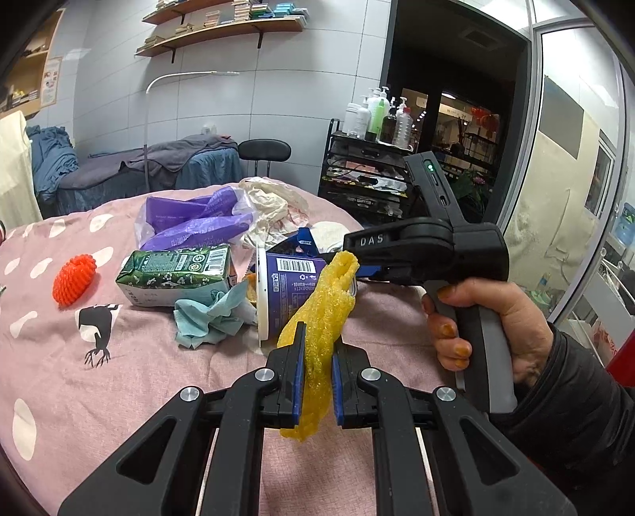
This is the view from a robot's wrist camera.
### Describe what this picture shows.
A gripper holds a crumpled yellow item above a pink spotted cloth scattered with small items, while a hand on the right holds another gripper-like device in a room with shelves and a bed.

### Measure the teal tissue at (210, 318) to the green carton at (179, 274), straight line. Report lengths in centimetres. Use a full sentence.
The 3D distance between the teal tissue at (210, 318) and the green carton at (179, 274) comes to 4.9 cm.

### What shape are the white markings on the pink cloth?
They are rounded ovals.

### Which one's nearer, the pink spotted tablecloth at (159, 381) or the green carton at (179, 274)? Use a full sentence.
Of the green carton at (179, 274) and the pink spotted tablecloth at (159, 381), the one nearer the lens is the pink spotted tablecloth.

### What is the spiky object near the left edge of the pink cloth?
It looks like an orange-red spiky rubber ball or toy.

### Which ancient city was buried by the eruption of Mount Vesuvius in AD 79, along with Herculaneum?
Pompeii was buried by that eruption.

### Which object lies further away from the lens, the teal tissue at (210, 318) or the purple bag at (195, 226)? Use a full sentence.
For the teal tissue at (210, 318) versus the purple bag at (195, 226), the deeper object is the purple bag.

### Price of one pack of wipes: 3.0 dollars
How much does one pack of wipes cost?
One pack of wipes costs 3.0 dollars.

